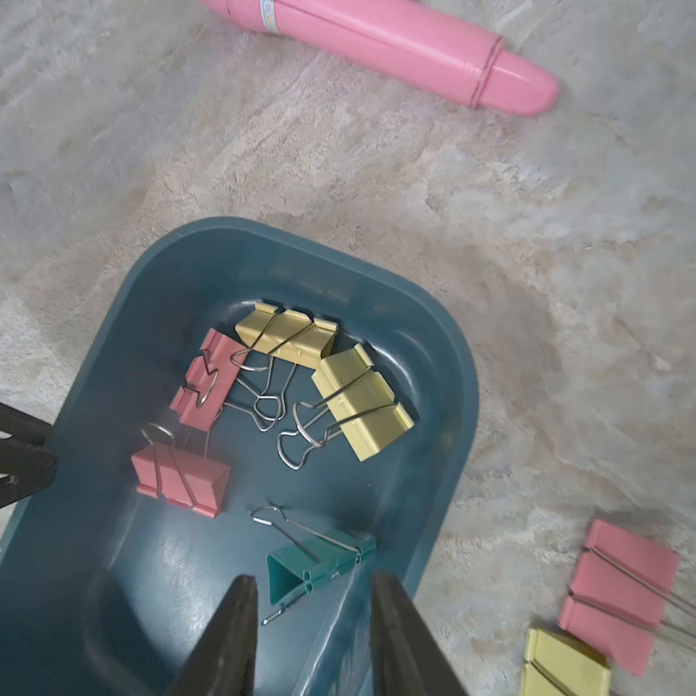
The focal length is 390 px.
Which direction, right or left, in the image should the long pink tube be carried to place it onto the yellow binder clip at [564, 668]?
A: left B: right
B

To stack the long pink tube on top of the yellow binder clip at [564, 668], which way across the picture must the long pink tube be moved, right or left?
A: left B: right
B

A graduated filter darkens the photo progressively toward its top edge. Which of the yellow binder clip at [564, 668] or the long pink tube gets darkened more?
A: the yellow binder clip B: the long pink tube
B

